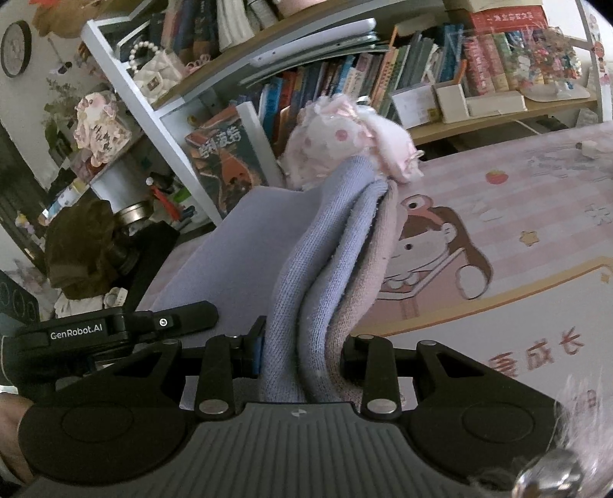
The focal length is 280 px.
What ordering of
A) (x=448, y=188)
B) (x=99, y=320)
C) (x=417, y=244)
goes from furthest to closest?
(x=448, y=188) > (x=417, y=244) > (x=99, y=320)

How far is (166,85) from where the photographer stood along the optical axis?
0.455m

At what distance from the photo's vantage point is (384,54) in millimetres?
420

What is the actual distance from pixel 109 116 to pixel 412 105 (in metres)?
0.652

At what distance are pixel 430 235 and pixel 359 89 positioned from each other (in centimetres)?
33.3

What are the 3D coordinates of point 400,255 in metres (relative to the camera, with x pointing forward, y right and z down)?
(0.336, 0.128, 0.000)

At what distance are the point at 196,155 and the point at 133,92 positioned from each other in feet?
0.665

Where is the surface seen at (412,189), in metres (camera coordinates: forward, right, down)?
(0.417, 0.184, -0.105)

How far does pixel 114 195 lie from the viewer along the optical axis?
79.7 cm

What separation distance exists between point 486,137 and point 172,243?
2.613ft

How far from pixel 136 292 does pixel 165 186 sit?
394 millimetres

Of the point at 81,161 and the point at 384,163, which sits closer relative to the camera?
the point at 384,163

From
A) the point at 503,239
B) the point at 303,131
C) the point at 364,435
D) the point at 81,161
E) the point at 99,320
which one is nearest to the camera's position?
the point at 364,435

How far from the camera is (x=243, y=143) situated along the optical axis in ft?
1.567

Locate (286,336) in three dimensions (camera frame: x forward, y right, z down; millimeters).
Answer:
(103, -4, 30)

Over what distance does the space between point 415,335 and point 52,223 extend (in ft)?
2.829

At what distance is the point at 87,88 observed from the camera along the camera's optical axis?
610 mm

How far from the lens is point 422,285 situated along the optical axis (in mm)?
289

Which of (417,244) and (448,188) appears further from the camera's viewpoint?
(448,188)

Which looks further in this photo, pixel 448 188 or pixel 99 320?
pixel 448 188

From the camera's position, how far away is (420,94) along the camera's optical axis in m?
0.436

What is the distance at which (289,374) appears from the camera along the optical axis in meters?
0.098

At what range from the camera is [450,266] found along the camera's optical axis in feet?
0.935
